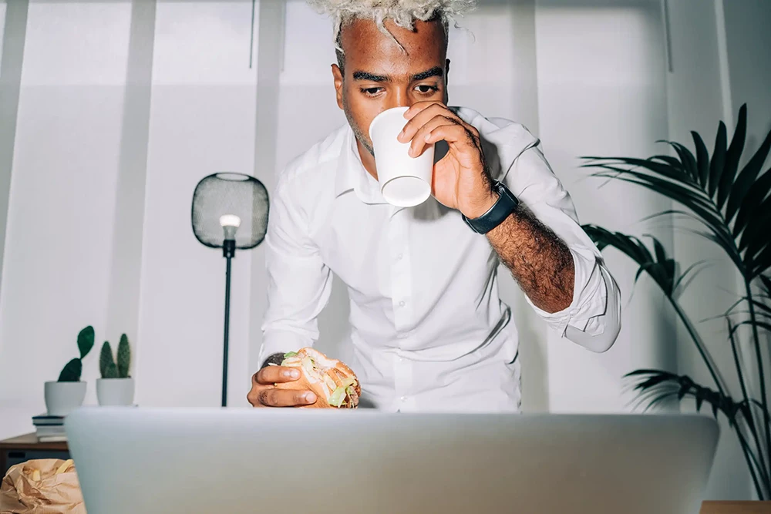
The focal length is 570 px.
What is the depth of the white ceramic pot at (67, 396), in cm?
221.3
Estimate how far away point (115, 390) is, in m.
2.30
